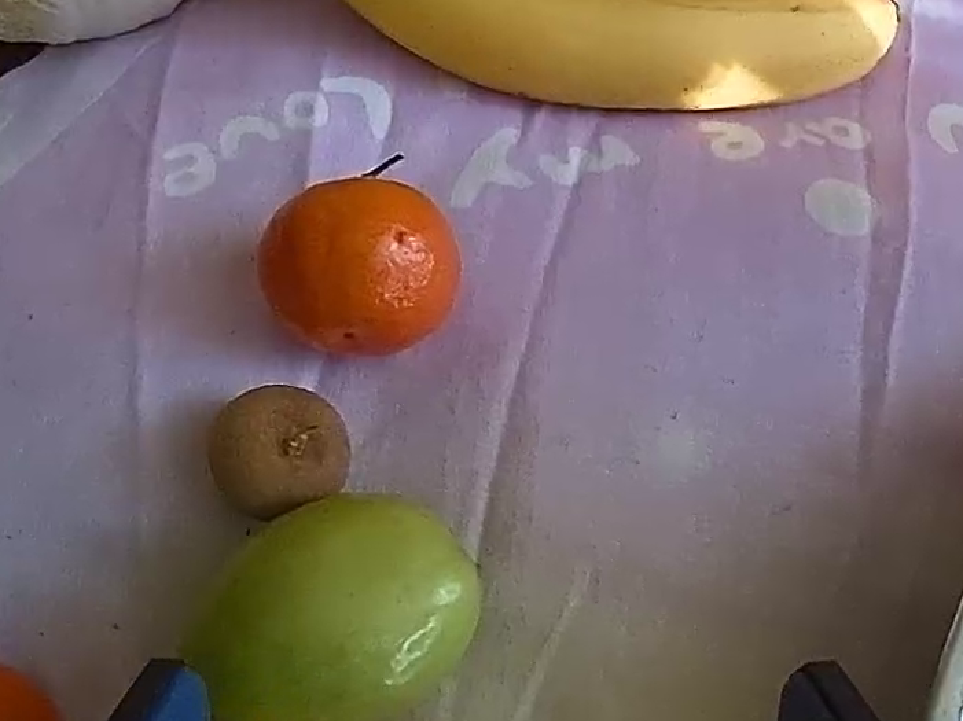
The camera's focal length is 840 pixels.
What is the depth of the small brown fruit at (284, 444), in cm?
14.8
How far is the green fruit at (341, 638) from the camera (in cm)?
13.1
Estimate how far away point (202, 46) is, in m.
0.188
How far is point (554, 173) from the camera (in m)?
0.184
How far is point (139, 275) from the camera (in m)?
0.168
